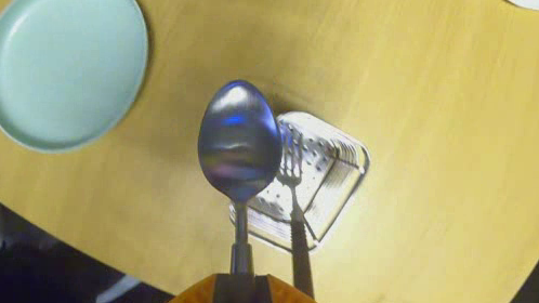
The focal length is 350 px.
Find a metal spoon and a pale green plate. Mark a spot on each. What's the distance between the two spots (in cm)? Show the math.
Metal spoon: at (240, 140), depth ≈ 15.7 cm
Pale green plate: at (67, 39), depth ≈ 32.9 cm
Gap in the image plane ≈ 22.6 cm
Depth gap = 32.9 − 15.7 = 17.2 cm
Straight-line distance = √(gap in the image plane² + depth gap²) = √(22.6² + 17.2²) = 28.4 cm
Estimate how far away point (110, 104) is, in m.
0.326
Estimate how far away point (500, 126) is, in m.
0.320
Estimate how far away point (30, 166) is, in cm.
33.2
